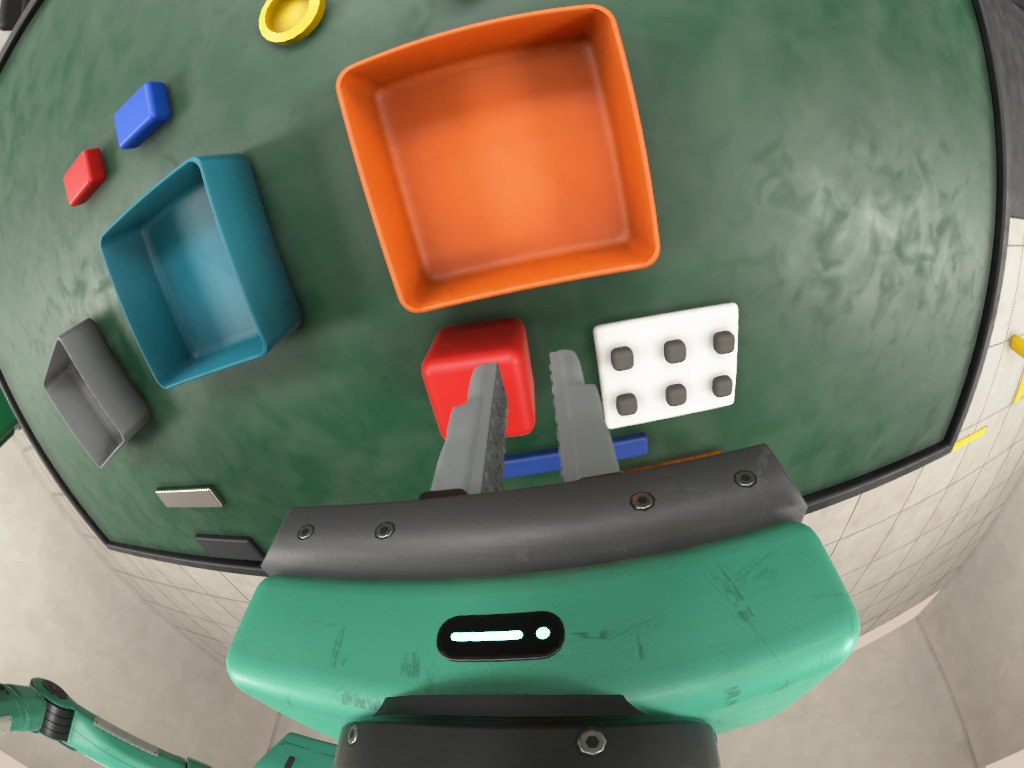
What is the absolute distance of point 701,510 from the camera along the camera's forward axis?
0.207 feet

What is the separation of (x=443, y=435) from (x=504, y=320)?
7.6 cm

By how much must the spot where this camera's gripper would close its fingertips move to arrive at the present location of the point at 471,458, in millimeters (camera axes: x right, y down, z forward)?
(-18, 23, -55)

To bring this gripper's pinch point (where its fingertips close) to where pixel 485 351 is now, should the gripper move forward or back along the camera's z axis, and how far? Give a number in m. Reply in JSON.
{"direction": "forward", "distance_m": 0.040}

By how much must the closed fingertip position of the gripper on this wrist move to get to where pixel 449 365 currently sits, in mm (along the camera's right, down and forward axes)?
(-38, -7, 40)

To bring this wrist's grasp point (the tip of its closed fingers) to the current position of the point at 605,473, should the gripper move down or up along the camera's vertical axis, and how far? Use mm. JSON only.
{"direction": "down", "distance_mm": 24}

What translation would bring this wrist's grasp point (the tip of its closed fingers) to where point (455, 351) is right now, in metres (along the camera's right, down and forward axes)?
(-0.036, -0.014, 0.045)

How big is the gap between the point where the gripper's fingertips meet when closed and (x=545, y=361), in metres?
0.10

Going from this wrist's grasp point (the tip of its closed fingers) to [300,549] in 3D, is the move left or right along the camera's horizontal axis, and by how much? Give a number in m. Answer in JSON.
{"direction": "left", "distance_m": 0.052}

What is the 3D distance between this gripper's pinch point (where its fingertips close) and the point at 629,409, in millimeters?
118

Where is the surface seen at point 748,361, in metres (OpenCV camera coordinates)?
(0.171, -0.016, 0.257)

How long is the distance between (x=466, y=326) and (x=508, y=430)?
6.7cm

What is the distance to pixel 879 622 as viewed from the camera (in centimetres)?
287.9

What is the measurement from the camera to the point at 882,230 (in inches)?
7.70

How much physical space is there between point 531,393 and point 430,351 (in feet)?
0.20

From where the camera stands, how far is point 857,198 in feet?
0.62

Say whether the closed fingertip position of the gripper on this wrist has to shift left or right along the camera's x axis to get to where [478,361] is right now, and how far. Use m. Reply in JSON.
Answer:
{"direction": "left", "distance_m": 0.023}

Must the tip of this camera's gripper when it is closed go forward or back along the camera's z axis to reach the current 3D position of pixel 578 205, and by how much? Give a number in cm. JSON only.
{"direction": "forward", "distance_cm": 4.4}

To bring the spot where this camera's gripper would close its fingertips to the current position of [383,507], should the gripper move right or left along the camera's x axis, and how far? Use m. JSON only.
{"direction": "left", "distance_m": 0.034}

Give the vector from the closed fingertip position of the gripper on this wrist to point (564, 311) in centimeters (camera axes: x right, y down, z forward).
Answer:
(2.6, -4.2, 8.0)
